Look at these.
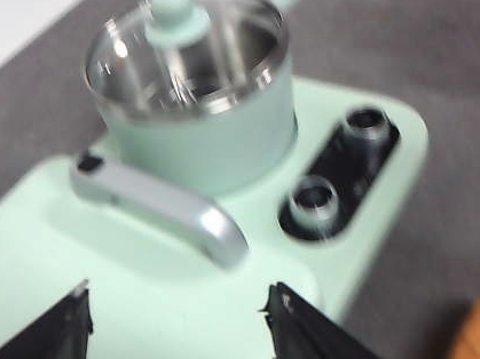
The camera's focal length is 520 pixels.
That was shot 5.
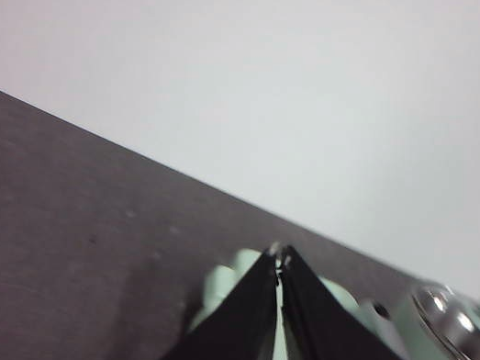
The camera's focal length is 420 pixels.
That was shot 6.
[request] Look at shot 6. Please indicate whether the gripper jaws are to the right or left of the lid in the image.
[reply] left
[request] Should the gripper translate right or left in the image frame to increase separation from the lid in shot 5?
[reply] right
